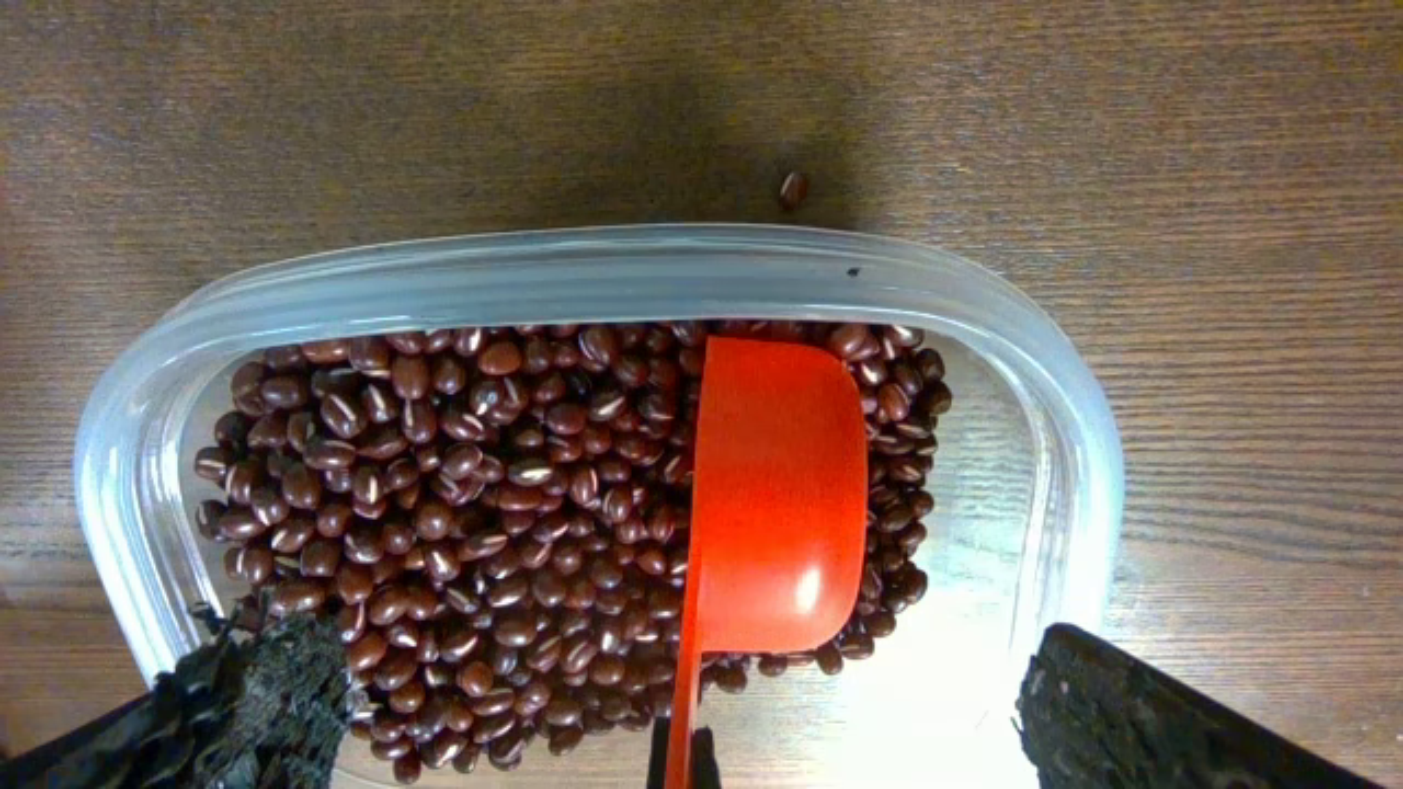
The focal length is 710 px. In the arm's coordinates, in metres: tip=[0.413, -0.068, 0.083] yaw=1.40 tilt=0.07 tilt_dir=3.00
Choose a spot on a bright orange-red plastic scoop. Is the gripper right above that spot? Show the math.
Bright orange-red plastic scoop: pixel (781, 439)
Where the gripper would land: (695, 571)
Offset right in the picture ~ 0.014 m
Offset up in the picture ~ 0.019 m
Picture right, in the arm's axes = (cos(yaw), sin(yaw)) = (cos(1.40), sin(1.40)) = (0.170, 0.985)
Picture up, in the arm's axes = (-sin(yaw), cos(yaw)) = (-0.985, 0.170)
Move = offset right * picture right + offset up * picture up = 0.014 * (0.170, 0.985) + 0.019 * (-0.985, 0.170) = (-0.016, 0.017) m
New position = tip + move = (0.413, -0.068) + (-0.016, 0.017) = (0.397, -0.051) m
Length of the move = sqrt((-0.016)**2 + 0.017**2) = 0.023 m
Lined up (within 0.02 m)? 0.023 >= 0.02, so no
